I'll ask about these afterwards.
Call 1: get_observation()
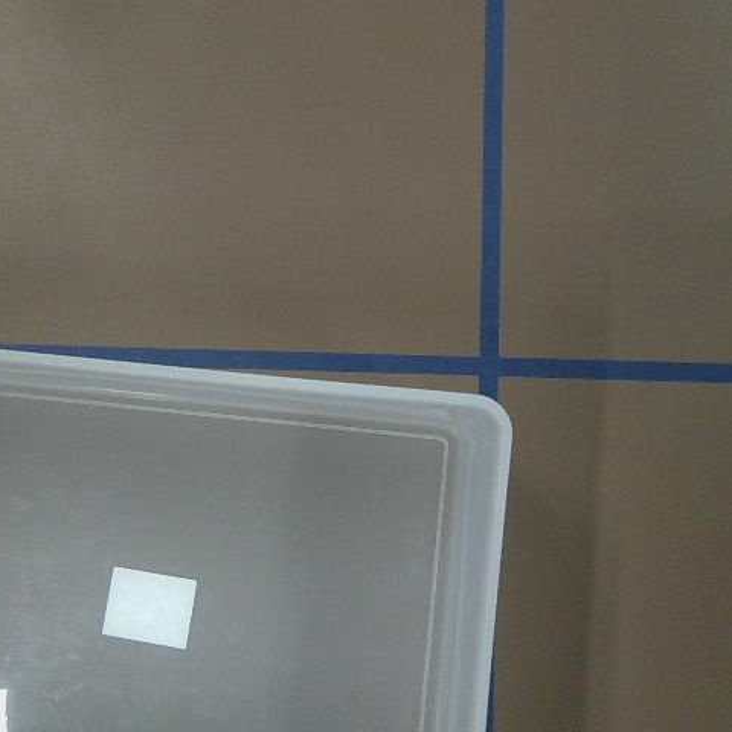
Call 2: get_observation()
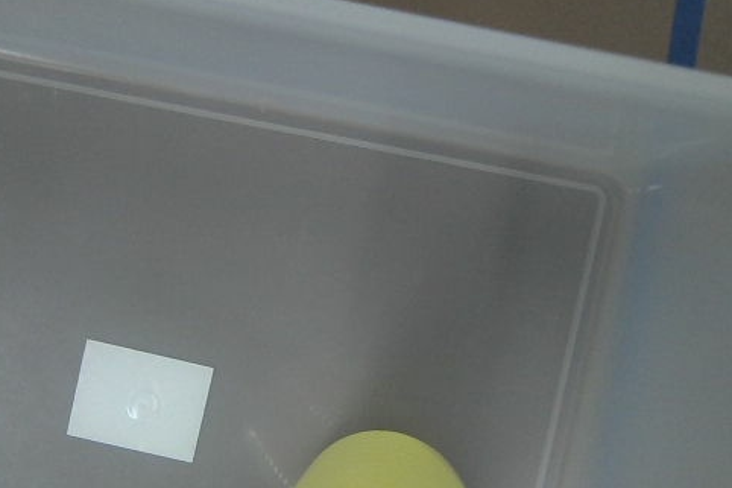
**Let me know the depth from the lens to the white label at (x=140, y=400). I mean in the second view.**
24.8 cm

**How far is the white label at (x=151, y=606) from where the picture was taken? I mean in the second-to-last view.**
37.0 cm

